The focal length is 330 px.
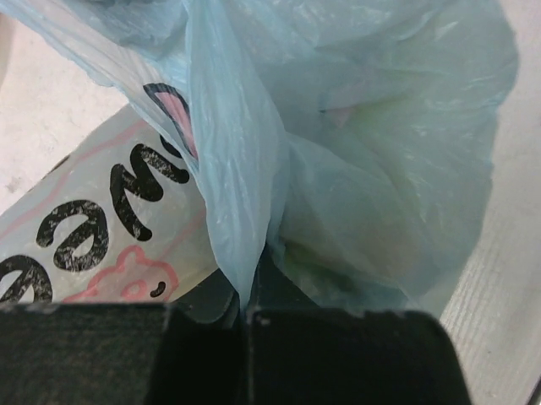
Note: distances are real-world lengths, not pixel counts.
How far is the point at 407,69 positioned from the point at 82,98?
0.274 meters

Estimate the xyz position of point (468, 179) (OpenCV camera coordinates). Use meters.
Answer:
(0.124, -0.017, 0.204)

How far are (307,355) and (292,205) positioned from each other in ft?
0.559

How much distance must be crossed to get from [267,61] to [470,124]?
0.137 metres

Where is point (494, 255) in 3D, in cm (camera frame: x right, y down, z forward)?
(13.7, 3.0, 20.0)

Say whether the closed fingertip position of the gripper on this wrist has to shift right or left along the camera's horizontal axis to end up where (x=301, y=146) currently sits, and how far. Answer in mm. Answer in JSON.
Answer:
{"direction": "right", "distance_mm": 25}

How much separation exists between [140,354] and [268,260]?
85 mm

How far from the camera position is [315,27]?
225 millimetres

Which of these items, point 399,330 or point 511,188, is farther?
point 511,188

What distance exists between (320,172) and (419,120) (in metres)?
0.075

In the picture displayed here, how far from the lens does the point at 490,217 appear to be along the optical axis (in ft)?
0.660

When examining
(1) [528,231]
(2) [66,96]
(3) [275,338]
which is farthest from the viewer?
(2) [66,96]

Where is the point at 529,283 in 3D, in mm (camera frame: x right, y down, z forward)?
(154, 46, 194)

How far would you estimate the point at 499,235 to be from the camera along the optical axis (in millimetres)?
199

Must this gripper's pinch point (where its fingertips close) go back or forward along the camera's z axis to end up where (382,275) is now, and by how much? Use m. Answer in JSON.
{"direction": "forward", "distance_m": 0.057}

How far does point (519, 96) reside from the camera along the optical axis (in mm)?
198

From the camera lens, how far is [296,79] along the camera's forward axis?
22.9 centimetres

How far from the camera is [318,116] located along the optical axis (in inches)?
9.05

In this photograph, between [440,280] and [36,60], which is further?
[36,60]

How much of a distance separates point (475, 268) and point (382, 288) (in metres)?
0.059

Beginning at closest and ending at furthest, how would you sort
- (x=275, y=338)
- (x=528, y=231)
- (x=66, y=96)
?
(x=275, y=338) → (x=528, y=231) → (x=66, y=96)

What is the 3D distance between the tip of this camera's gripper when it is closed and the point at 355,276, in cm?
8.5

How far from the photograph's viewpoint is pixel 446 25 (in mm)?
211

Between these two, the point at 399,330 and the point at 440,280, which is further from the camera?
the point at 440,280

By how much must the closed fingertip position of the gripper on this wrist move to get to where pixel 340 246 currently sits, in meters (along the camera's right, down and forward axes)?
(0.049, 0.008, 0.056)

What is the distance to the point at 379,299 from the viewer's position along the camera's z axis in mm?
200

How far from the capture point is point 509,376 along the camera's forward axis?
19.6 cm
